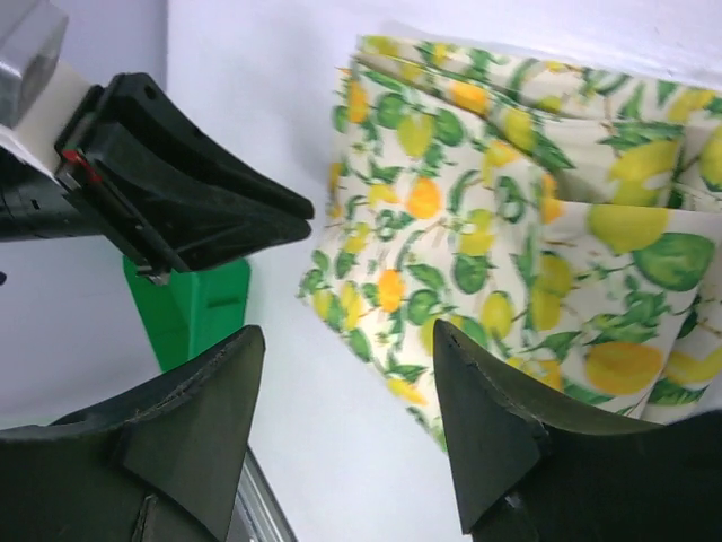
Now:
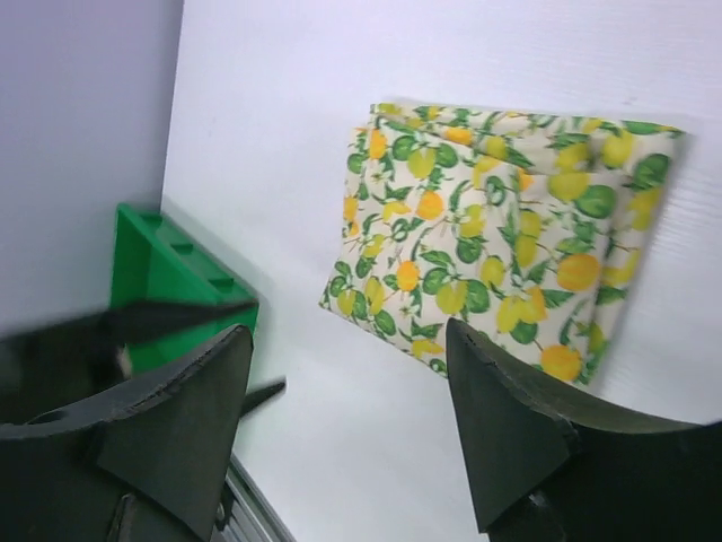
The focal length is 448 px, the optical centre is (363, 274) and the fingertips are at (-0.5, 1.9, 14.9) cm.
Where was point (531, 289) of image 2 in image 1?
[548, 362]
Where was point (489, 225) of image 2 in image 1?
[499, 244]
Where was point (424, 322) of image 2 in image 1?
[404, 359]
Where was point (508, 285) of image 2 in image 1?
[516, 341]
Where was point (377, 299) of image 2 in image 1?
[353, 313]
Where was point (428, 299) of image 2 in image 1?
[411, 330]
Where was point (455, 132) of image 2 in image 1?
[464, 91]
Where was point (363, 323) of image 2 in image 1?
[338, 336]
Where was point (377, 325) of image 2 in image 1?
[352, 345]
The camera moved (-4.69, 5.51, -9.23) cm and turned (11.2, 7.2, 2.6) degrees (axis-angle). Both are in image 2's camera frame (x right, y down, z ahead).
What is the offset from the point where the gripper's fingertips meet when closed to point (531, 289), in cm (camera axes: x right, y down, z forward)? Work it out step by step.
In image 1: (548, 362)
Lens distortion: small
Without the rotation = (548, 362) rotated by (-11.2, -7.2, -2.6) degrees = (499, 444)
Disparity in y = 444 - 289 = 155 px
Pixels from centre = 444 - 274 = 170 px
Depth = (focal length × move down - pixels from centre × move ahead) / disparity = (448 × 5.51 - 170 × (-9.23)) / 155 = (2468.48 - (-1569.1)) / 155 = 4037.58 / 155 = 26.0 cm
Right of the camera = (x - centre x) × depth / focal length = (531 - 363) × 26.0 / 448 = 9.8 cm
Down from the camera = (y - centre y) × depth / focal length = (289 - 274) × 26.0 / 448 = 0.9 cm
From the fingertips = (right, down, depth) - fingertips = (9.8, 0.9, 26.0) - (-0.5, 1.9, 14.9) = (10.3, -1.0, 11.1) cm
Between the fingers? no
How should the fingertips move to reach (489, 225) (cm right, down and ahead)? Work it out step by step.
In image 1: (499, 244)
Lens distortion: small
Without the rotation = (499, 244) rotated by (-11.2, -7.2, -2.6) degrees = (440, 327)
Disparity in y = 327 - 225 = 102 px
Pixels from centre = 327 - 274 = 53 px
Depth = (focal length × move down - pixels from centre × move ahead) / disparity = (448 × 5.51 - 53 × (-9.23)) / 102 = (2468.48 - (-489.19)) / 102 = 2957.67 / 102 = 29.0 cm
Right of the camera = (x - centre x) × depth / focal length = (489 - 363) × 29.0 / 448 = 8.2 cm
Down from the camera = (y - centre y) × depth / focal length = (225 - 274) × 29.0 / 448 = -3.2 cm
From the fingertips = (right, down, depth) - fingertips = (8.2, -3.2, 29.0) - (-0.5, 1.9, 14.9) = (8.7, -5.1, 14.1) cm
Between the fingers? no
